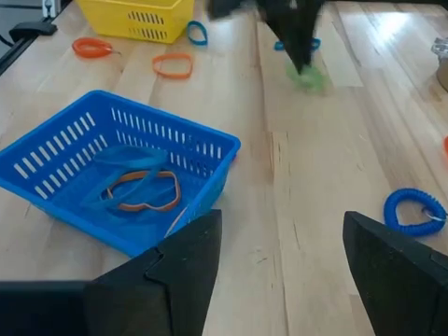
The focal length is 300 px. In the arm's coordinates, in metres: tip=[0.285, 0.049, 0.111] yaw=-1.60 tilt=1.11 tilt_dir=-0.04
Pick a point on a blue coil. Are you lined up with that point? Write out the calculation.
Blue coil: pixel (408, 194)
Spot straight below the gripper: (270, 325)
Gap right in the image: about 0.127 m
Gap up in the image: about 0.110 m
Image right, in the arm's axes = (cos(yaw), sin(yaw)) = (cos(-1.60), sin(-1.60)) = (-0.029, -1.000)
Image up, in the arm's axes = (-sin(yaw), cos(yaw)) = (1.000, -0.029)
Move = gap right * image right + gap up * image up = 0.127 * (-0.029, -1.000) + 0.110 * (1.000, -0.029) = (0.106, -0.130) m
Goal = tip + move = (0.285, 0.049) + (0.106, -0.130) = (0.391, -0.081) m
Distance to move = sqrt(0.106^2 + (-0.130)^2) = 0.168 m
Lined up (within 0.02 m)? 0.168 >= 0.02, so no
